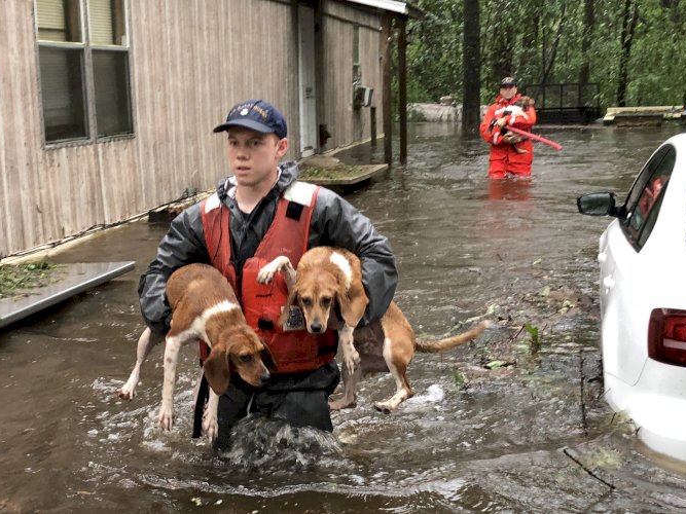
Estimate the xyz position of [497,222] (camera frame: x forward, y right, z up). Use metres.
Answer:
(11.76, 2.02, 0.45)

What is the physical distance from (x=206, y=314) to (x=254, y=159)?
679 mm

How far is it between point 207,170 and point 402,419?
29.3 ft

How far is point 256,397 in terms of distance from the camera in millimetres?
4068

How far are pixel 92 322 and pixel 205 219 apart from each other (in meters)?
3.71

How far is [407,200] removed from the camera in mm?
14052

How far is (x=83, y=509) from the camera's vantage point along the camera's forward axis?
3992mm

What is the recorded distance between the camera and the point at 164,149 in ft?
39.3

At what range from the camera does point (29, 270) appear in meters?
8.04

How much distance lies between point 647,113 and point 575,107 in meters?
3.44

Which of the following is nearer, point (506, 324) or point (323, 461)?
point (323, 461)

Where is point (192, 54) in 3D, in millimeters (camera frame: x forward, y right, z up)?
(12667, -2136, 2875)

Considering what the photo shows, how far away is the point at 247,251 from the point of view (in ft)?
12.6

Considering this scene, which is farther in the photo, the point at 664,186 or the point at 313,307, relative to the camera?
the point at 664,186

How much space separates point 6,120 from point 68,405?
427cm

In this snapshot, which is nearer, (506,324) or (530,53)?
(506,324)

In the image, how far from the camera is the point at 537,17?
1427 inches

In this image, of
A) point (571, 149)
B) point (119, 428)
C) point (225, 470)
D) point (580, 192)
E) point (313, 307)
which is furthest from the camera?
point (571, 149)

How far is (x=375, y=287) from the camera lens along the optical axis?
3.77 m

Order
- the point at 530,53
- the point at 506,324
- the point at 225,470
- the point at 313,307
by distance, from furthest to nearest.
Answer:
the point at 530,53 → the point at 506,324 → the point at 225,470 → the point at 313,307

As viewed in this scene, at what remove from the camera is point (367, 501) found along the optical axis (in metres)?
4.03

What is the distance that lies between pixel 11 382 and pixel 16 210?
3.52m

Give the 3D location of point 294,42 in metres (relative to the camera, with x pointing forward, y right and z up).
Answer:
(18.08, -0.98, 4.35)
